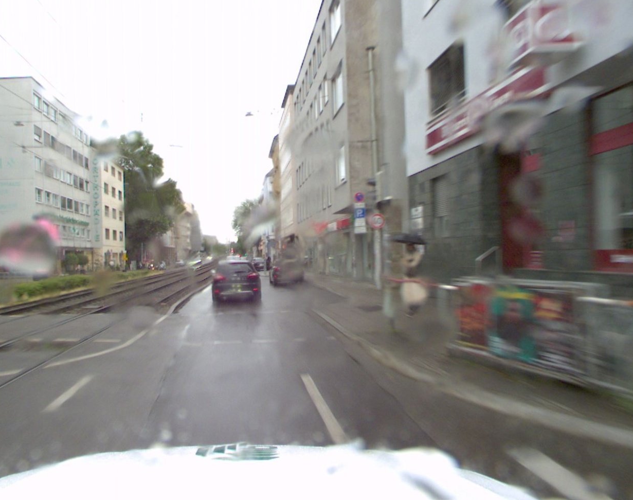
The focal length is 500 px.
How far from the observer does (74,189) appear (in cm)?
5781

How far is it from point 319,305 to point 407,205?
8591 millimetres

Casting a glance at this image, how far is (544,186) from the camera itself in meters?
10.5

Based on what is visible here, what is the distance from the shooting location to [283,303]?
50.7ft

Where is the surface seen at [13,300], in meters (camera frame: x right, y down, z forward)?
(-11.64, 1.94, 17.42)

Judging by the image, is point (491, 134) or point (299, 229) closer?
point (491, 134)

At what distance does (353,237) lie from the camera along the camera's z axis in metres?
26.1

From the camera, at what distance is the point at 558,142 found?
10182mm

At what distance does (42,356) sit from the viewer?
6.94 meters

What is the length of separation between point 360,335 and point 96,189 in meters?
64.4

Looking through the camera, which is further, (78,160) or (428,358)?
(78,160)

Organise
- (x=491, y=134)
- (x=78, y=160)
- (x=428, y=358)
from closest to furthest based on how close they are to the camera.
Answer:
(x=428, y=358)
(x=491, y=134)
(x=78, y=160)

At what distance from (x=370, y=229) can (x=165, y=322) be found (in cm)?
1330

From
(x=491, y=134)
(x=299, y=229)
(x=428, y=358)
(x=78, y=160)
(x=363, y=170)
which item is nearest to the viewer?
(x=428, y=358)

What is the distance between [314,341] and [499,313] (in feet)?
11.2

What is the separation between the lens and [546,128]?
10.5 metres

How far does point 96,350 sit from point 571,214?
860 centimetres

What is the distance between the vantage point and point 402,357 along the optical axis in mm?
6749

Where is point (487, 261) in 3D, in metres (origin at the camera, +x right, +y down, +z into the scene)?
(4.02, 0.28, 13.11)

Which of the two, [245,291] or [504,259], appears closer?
[504,259]

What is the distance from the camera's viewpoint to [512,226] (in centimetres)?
1301

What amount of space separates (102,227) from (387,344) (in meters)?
64.8

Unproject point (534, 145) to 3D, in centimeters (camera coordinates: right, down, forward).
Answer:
(444, -216, 1155)
